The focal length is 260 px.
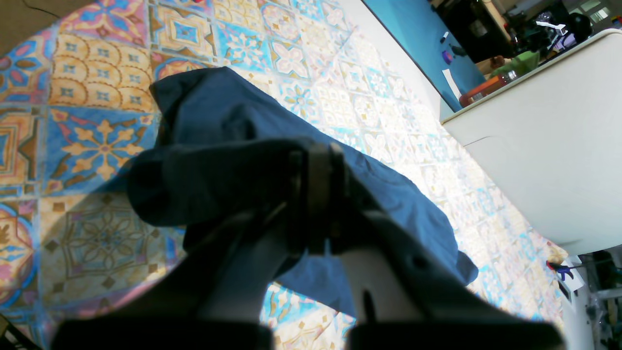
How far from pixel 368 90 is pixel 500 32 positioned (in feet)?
9.909

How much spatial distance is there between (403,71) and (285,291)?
699 mm

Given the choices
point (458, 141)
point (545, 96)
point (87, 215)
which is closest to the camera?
point (87, 215)

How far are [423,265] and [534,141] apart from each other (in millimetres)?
917

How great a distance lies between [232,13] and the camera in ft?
1.426

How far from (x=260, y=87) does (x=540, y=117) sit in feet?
2.449

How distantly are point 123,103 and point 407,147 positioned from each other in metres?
0.542

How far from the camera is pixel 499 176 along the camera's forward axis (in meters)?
0.858

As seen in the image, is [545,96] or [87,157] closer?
[87,157]

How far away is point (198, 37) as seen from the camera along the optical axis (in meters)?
0.376

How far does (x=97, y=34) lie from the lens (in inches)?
11.62

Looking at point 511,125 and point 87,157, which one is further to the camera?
point 511,125

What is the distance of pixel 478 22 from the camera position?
2.731 m

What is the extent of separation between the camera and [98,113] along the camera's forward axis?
10.52 inches

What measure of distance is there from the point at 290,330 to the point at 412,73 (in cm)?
77.1

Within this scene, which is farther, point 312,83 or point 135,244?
point 312,83

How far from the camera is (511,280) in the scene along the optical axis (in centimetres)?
70.0

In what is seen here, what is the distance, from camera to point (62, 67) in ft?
0.863

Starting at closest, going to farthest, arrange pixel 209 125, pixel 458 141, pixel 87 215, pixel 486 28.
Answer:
pixel 87 215 < pixel 209 125 < pixel 458 141 < pixel 486 28

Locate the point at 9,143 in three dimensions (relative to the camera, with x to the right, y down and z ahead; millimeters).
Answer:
(-262, -29, 220)

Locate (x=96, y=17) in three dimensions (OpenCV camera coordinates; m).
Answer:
(-0.255, -0.186, 0.301)

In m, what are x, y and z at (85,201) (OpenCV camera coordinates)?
(-0.208, 0.022, 0.236)

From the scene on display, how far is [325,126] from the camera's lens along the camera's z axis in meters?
0.471
